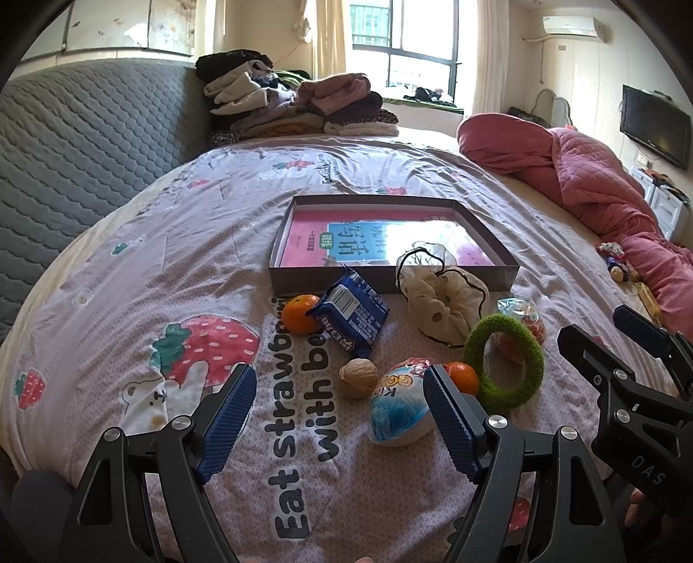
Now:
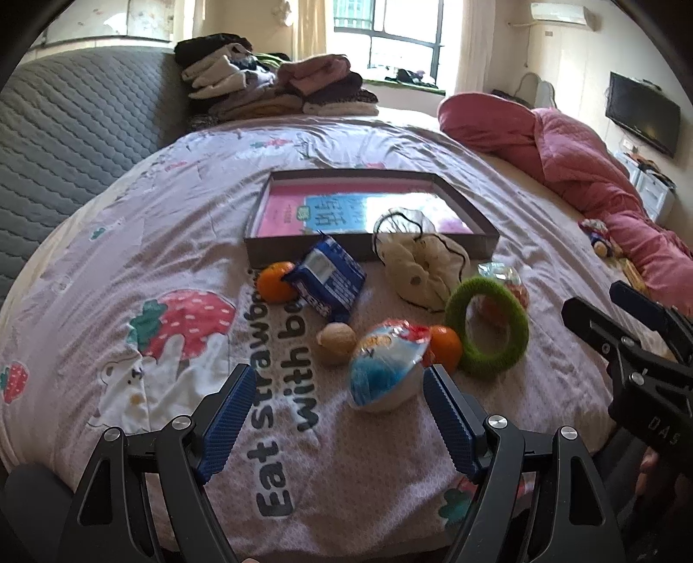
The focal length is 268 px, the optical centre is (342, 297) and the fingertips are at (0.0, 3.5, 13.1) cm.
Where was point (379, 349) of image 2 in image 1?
[401, 389]
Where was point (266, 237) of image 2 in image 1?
[290, 267]
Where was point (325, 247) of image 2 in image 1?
[349, 283]
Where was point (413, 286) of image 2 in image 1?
[435, 322]
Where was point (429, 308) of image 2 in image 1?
[449, 343]
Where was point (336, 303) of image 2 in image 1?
[359, 338]
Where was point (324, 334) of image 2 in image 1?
[347, 369]
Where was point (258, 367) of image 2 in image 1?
[282, 398]
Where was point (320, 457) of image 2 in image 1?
[339, 486]
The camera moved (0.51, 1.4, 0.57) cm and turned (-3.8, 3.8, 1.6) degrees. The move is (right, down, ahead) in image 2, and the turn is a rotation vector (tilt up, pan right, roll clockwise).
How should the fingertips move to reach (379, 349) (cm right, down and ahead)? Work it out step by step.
In image 1: (401, 389)
Lens distortion: too large to triangulate
Depth: about 15.2 cm
Right of the camera = (x - centre x) * depth / focal length = (379 - 342) * 15.2 / 268 = 2.1 cm
Down from the camera = (y - centre y) * depth / focal length = (349 - 297) * 15.2 / 268 = 2.9 cm
From the fingertips = (right, down, depth) - fingertips = (2.1, 2.9, 15.2) - (0.0, 3.5, 13.1) = (2.1, -0.6, 2.1) cm
Between the fingers? no
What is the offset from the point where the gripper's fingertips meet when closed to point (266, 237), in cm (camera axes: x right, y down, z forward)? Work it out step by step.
In image 1: (290, 267)
Lens distortion: too large to triangulate
Depth: about 25.4 cm
Right of the camera: about -7.6 cm
Down from the camera: about -5.9 cm
From the fingertips = (right, down, depth) - fingertips = (-7.6, -5.9, 25.4) - (0.0, 3.5, 13.1) = (-7.6, -9.4, 12.3) cm
Between the fingers? no
